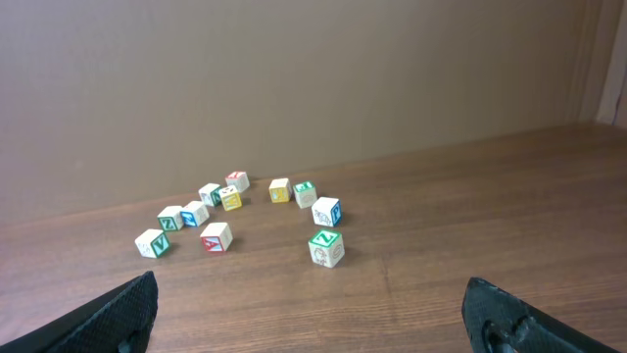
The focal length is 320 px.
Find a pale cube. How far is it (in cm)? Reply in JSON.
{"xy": [325, 243], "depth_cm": 37.3}
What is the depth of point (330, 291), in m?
0.344
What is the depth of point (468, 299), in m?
0.092
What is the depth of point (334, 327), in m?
0.302
